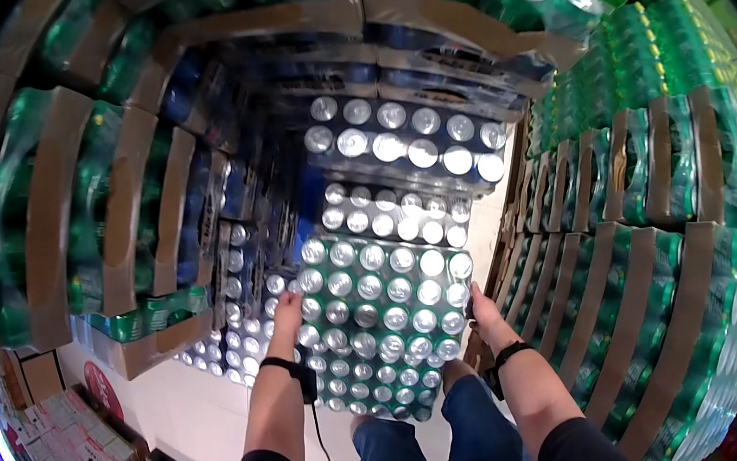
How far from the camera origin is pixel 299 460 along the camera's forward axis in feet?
0.921

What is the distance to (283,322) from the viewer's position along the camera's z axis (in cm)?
54.1

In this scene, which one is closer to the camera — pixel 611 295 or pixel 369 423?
pixel 611 295

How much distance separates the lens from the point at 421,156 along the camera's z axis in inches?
19.98

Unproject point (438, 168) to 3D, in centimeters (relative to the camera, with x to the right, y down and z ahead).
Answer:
(13.0, -11.8, 52.2)

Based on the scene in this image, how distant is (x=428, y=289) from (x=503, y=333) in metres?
0.209

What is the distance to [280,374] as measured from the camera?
0.411 m

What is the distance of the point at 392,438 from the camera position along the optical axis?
1.868 feet

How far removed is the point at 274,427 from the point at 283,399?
0.183 feet

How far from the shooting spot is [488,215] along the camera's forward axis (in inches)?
43.55

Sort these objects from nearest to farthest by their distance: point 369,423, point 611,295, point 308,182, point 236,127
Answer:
point 611,295
point 236,127
point 369,423
point 308,182

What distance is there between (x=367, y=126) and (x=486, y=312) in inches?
17.03

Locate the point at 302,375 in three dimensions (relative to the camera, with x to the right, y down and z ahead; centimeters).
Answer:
(-12.0, 25.5, 45.2)

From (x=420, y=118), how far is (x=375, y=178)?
235 millimetres

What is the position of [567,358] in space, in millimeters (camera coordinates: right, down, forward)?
(406, 252, 435)

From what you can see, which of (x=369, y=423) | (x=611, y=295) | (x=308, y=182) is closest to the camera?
(x=611, y=295)

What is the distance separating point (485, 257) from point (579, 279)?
61.4cm

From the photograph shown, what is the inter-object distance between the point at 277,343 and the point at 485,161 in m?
0.519

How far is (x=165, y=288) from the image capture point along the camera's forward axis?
0.369 meters

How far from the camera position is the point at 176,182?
379 mm

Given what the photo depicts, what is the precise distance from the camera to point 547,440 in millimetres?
209

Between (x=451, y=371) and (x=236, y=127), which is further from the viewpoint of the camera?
(x=451, y=371)

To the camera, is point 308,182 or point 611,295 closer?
point 611,295
